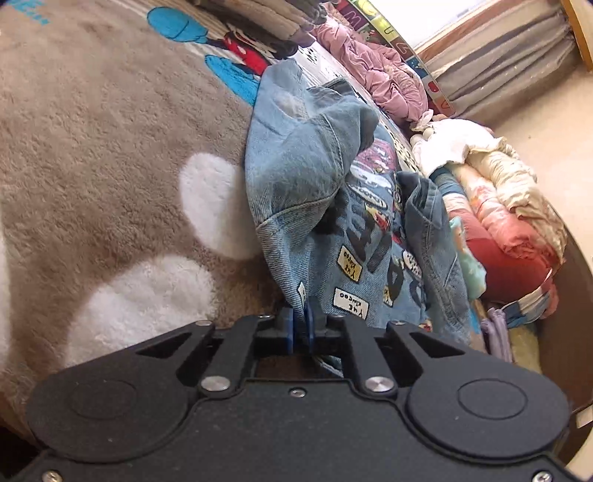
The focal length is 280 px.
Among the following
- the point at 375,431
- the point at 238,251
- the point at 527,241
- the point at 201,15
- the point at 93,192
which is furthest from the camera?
the point at 527,241

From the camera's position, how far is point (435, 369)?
0.200 ft

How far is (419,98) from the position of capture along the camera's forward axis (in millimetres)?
1323

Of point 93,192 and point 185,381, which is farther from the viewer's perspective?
point 93,192

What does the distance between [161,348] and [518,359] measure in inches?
36.99

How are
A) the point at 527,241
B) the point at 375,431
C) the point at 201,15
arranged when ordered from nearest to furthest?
1. the point at 375,431
2. the point at 201,15
3. the point at 527,241

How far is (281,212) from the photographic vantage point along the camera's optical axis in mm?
152

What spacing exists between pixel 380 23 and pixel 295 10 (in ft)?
4.53

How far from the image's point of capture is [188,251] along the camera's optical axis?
0.12 m

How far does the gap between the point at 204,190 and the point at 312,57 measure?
0.79 metres

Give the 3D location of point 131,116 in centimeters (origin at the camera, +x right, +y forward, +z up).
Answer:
(-9.7, 12.8, 7.1)

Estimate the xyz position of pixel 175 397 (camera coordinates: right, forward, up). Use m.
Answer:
(-0.028, 0.051, -0.036)

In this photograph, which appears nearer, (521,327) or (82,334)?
(82,334)

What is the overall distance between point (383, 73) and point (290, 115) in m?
1.41

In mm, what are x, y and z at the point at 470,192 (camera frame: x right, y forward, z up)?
(633, 866, 171)

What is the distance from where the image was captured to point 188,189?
0.14 metres

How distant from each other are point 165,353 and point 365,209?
0.19 meters

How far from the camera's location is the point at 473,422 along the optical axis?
0.131 ft

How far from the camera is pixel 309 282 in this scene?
6.21 inches

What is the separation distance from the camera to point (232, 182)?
6.47 inches

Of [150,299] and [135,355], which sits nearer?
[135,355]

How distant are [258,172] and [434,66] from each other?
1.93m

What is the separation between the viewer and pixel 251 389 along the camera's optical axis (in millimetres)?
58
